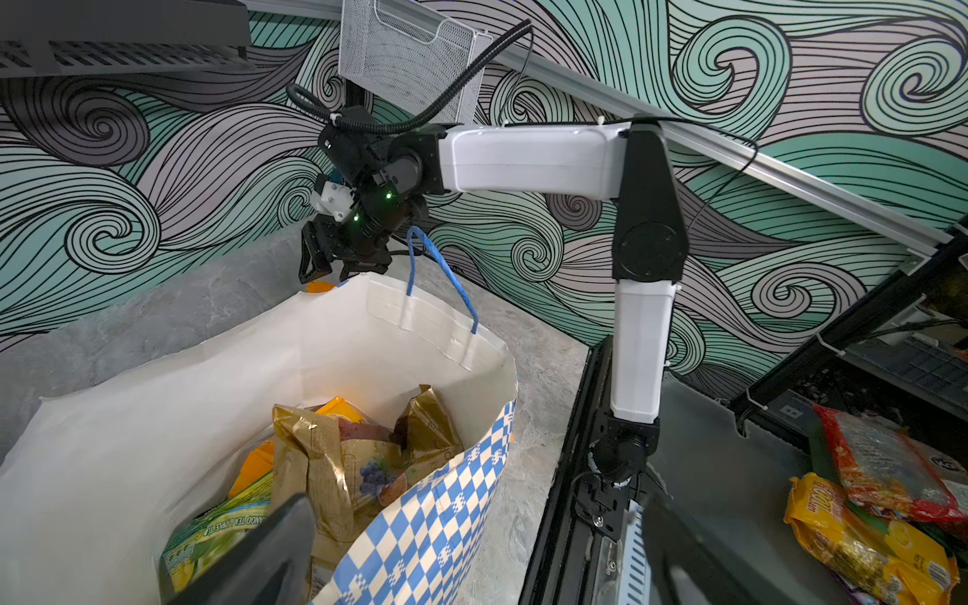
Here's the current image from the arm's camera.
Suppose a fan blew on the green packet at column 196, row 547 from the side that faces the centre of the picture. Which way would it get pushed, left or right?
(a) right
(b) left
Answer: b
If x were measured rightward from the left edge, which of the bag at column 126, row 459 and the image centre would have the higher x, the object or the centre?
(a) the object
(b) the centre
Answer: b
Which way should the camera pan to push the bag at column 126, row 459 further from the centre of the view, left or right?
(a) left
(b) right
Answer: b
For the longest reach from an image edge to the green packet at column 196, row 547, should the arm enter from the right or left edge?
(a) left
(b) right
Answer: b
